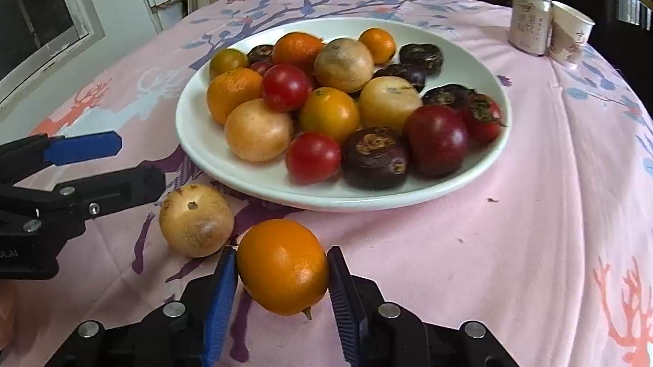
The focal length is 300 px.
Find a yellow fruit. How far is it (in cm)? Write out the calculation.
Position in the image: (258, 134)
Endpoints: (242, 158), (271, 109)
Span in the image = sqrt((271 - 242)**2 + (158 - 109)**2) = 57 px
True span ~ 3.6 cm
Distance from the camera = focal length * true span / span in the image = 300 * 3.6 / 57 = 18.9 cm
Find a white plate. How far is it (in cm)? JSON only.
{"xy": [200, 136], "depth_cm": 19.8}
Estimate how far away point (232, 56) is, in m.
0.237
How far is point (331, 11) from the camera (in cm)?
43.0
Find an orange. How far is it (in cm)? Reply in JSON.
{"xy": [282, 265], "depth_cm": 10.7}
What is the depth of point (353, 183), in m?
0.167
